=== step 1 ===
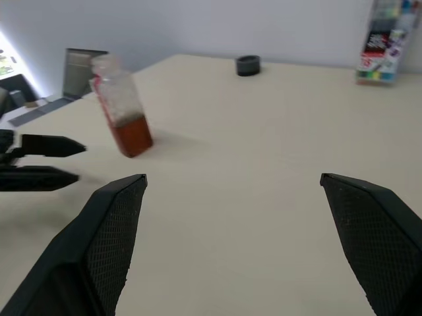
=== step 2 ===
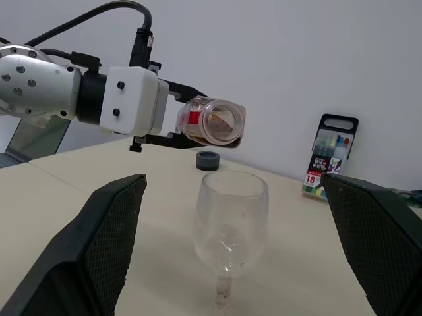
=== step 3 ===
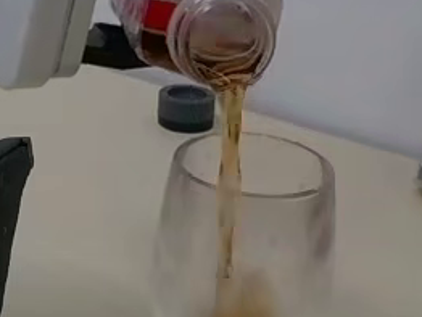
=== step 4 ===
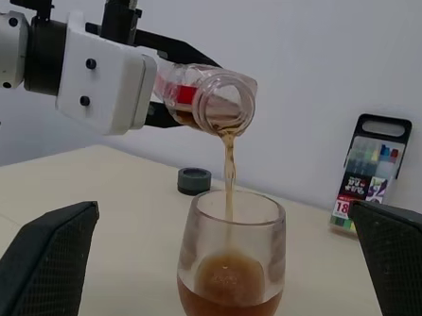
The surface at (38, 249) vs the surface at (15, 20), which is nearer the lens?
The surface at (38, 249)

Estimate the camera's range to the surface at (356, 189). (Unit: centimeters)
Around 57.7 cm

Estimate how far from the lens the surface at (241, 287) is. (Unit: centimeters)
Around 21.3 cm

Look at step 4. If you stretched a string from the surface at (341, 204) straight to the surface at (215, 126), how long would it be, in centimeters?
Around 40.4 cm

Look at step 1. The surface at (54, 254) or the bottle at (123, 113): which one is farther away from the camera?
The bottle at (123, 113)

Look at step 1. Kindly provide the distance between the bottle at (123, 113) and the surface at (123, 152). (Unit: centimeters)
Around 7.2 cm

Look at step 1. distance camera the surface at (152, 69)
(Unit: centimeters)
Around 80.6 cm

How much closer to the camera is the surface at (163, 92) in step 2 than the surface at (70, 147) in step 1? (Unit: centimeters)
13.5 cm

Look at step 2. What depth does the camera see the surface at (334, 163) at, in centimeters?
Around 55.4 cm

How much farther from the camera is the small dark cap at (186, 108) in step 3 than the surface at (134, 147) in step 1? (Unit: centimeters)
24.7 cm

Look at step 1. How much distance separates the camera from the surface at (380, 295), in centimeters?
Around 6.8 cm

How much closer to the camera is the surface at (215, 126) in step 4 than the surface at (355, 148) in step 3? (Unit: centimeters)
43.7 cm

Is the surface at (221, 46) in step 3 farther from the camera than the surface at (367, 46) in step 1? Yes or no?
No

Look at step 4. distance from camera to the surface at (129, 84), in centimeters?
Around 17.9 cm

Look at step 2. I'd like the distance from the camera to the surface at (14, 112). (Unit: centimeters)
Around 21.0 cm

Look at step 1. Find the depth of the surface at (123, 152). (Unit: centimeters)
Around 42.5 cm

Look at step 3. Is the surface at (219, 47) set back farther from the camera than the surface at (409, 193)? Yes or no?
No

